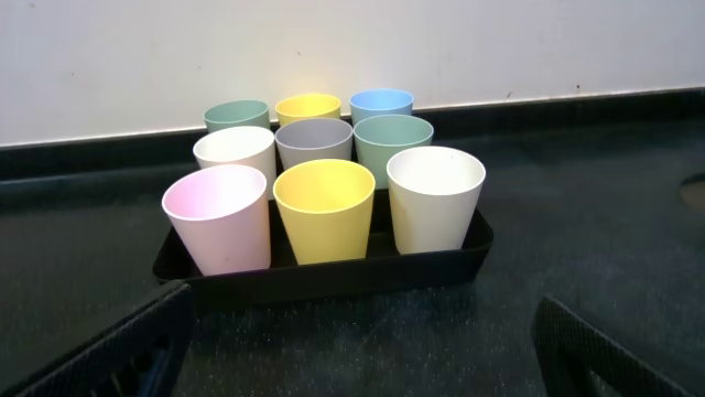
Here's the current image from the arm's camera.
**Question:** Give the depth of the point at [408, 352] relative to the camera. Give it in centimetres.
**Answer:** The camera is 24 cm from the point at [408, 352].

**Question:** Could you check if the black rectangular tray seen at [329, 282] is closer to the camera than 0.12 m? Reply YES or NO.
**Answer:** NO

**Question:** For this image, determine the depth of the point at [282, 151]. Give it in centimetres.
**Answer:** I'd estimate 34 cm.

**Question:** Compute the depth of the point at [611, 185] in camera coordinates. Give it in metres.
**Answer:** 0.39 m from the camera.

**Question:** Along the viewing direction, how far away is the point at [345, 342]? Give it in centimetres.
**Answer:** Roughly 25 cm.

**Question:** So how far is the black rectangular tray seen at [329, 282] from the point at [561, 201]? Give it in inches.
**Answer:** Roughly 11 in in a straight line.

